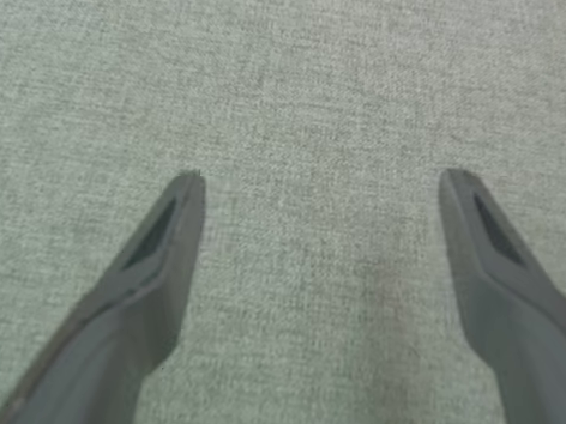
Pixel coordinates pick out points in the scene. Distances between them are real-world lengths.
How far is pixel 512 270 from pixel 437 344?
0.185 ft

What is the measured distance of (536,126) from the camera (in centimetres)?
16.1

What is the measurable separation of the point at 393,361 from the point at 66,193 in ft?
0.281

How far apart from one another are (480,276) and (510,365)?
1.3cm

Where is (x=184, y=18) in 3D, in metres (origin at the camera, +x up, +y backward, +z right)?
(0.057, -0.168, -0.029)

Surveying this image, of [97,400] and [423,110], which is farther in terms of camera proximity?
[423,110]

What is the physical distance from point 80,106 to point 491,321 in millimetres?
116

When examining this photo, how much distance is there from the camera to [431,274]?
0.139 m

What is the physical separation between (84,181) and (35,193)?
0.011 metres

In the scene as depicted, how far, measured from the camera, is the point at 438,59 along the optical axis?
170 mm

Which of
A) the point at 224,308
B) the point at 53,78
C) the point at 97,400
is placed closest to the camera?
the point at 97,400

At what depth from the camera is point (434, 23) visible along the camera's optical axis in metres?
0.177

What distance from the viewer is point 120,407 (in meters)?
0.078

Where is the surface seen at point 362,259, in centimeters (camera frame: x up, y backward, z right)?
(-1.1, -13.9, 1.9)

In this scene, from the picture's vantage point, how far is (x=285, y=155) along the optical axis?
150 mm

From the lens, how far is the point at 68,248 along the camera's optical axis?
0.135 metres

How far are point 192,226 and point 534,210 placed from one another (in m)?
0.095

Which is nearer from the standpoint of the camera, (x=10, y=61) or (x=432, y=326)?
(x=432, y=326)

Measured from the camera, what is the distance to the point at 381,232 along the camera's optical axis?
0.467 ft

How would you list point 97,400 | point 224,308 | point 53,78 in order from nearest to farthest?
point 97,400
point 224,308
point 53,78

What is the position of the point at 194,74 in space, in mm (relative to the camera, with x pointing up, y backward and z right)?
(38, -159, -24)

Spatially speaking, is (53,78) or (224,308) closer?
(224,308)

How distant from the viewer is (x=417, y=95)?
0.532 feet
